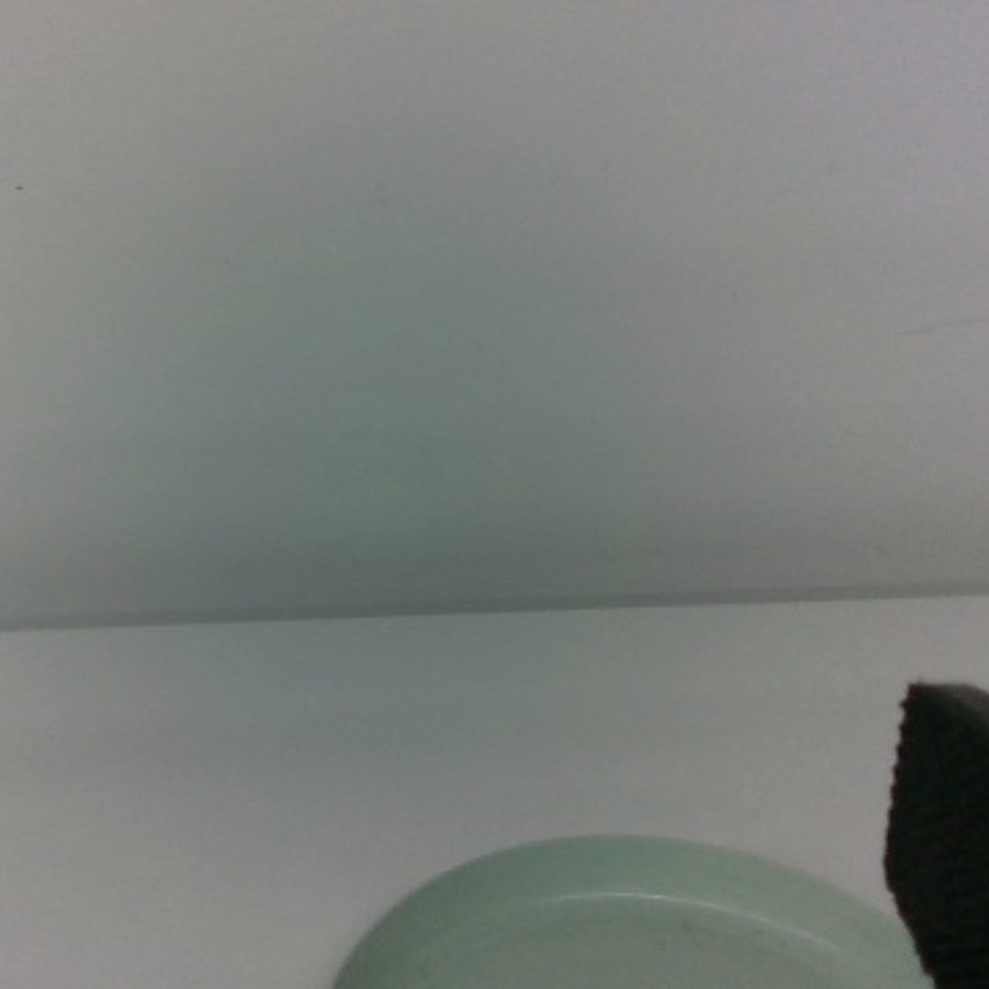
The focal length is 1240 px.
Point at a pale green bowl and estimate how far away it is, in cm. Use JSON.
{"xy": [575, 910], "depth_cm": 41.7}
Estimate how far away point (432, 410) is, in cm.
65.0
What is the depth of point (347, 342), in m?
0.634
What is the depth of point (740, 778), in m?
0.485
